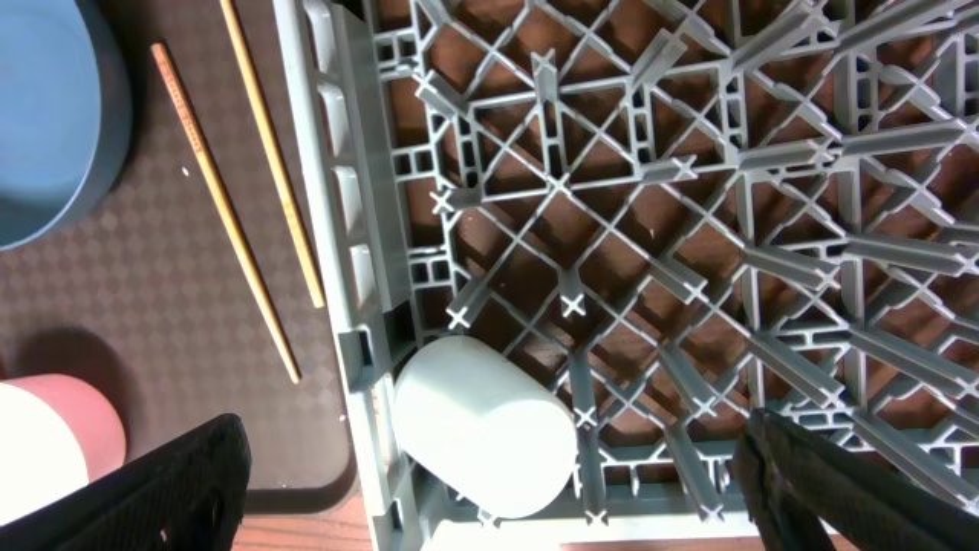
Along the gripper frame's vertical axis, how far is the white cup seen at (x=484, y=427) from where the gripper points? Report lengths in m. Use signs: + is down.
0.078

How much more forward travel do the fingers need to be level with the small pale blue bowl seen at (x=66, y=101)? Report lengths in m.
0.279

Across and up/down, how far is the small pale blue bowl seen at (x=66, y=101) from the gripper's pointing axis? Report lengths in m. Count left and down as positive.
[0.286, -0.038]

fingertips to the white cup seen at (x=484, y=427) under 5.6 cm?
no

